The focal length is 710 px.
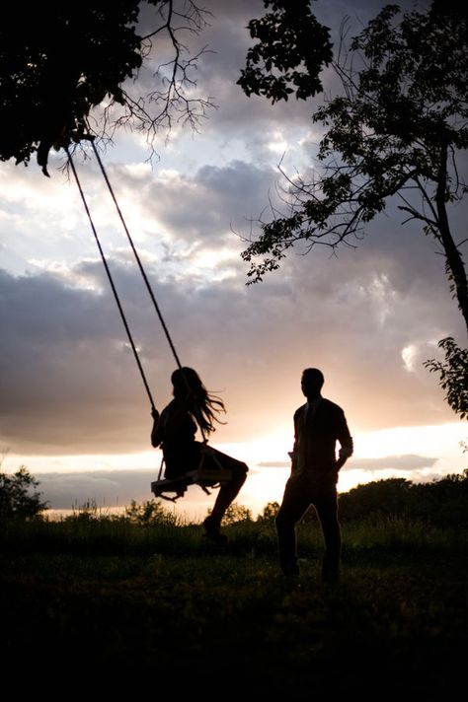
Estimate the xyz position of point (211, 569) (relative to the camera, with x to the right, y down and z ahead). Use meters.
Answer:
(-0.36, 3.56, 11.56)

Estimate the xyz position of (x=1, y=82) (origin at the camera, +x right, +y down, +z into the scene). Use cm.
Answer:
(-392, -454, 1200)

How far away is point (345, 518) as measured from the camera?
91.5ft

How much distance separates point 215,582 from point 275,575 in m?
0.83

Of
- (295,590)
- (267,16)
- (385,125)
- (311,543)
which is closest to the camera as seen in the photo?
(295,590)

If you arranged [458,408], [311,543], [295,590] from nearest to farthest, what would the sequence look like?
[295,590] < [311,543] < [458,408]

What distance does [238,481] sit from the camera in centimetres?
977

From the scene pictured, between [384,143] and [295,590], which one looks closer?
[295,590]

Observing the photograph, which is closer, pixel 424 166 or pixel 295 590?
pixel 295 590

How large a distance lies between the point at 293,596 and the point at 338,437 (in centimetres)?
219

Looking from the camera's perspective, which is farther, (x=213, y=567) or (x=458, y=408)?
(x=458, y=408)

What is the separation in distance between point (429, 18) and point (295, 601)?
21.1 m

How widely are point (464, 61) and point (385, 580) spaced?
18321mm

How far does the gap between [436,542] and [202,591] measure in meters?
9.47

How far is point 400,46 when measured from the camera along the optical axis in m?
23.7

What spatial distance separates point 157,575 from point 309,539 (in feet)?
21.2

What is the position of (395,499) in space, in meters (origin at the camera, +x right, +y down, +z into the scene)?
(6.57, 6.04, 28.92)

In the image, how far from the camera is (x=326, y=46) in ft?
37.0

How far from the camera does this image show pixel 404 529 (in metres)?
17.0

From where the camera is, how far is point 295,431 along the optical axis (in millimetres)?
9242

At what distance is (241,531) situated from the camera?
53.8 feet

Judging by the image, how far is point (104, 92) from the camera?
12.3 meters

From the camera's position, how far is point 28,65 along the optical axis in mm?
12031
